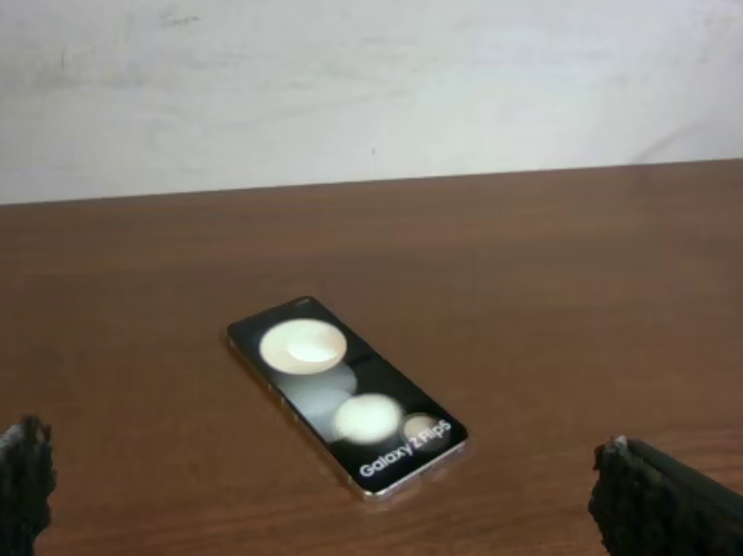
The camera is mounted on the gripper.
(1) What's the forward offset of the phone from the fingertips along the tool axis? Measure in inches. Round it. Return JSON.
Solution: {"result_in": 7}
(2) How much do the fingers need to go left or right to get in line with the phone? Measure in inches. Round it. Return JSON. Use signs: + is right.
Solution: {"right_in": 1}
